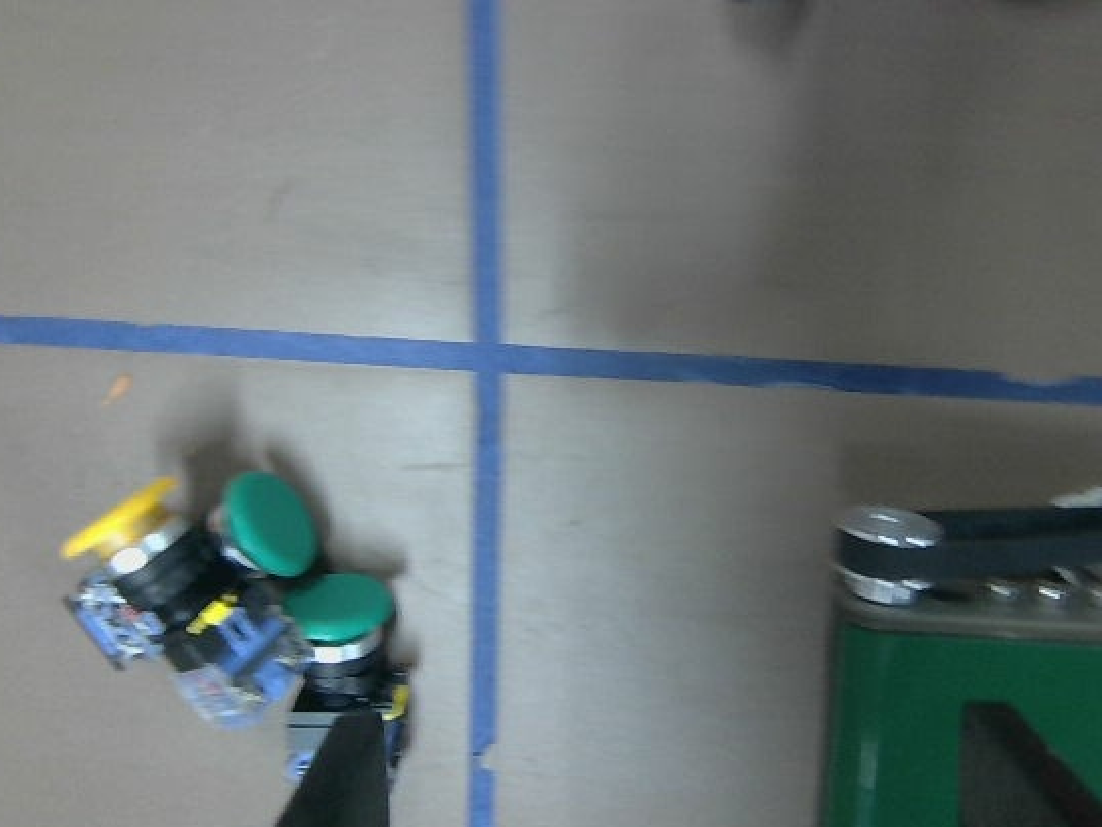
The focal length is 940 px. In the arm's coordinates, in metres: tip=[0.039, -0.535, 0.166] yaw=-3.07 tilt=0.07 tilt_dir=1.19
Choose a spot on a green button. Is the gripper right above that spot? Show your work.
Green button: pixel (269, 520)
Spot straight below the gripper: (644, 472)
Offset right in the picture ≈ -0.125 m
Offset up in the picture ≈ -0.009 m
Picture right, in the arm's axes = (cos(yaw), sin(yaw)) = (cos(-3.07), sin(-3.07)) = (-0.997, -0.072)
Picture up, in the arm's axes = (-sin(yaw), cos(yaw)) = (0.072, -0.997)
Move = offset right × picture right + offset up × picture up = -0.125 × (-0.997, -0.072) + (-0.009) × (0.072, -0.997) = (0.124, 0.018) m
Goal = tip + move = (0.039, -0.535) + (0.124, 0.018) = (0.163, -0.517) m
Length of the move = √(0.124² + 0.018²) = 0.125 m
Lined up (within 0.02 m)? 0.125 ≥ 0.02, so no
